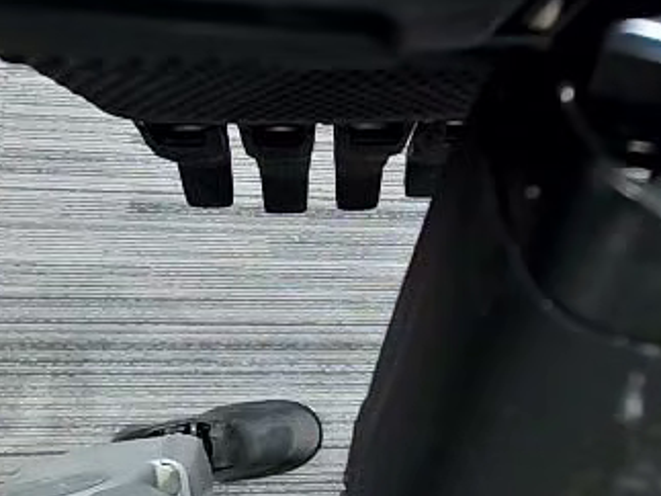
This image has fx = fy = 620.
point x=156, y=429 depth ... 56 centimeters.
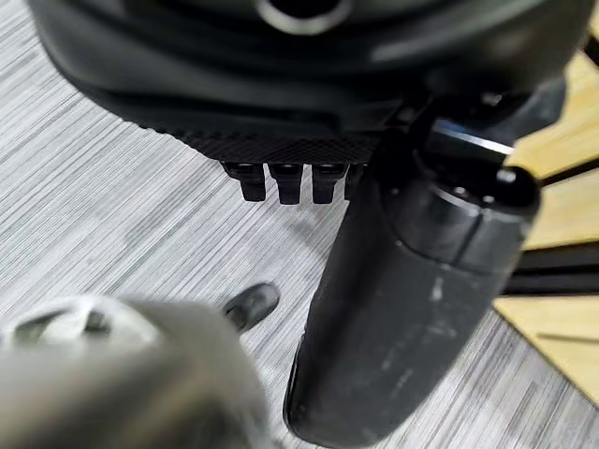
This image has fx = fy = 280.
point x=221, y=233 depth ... 60 centimeters.
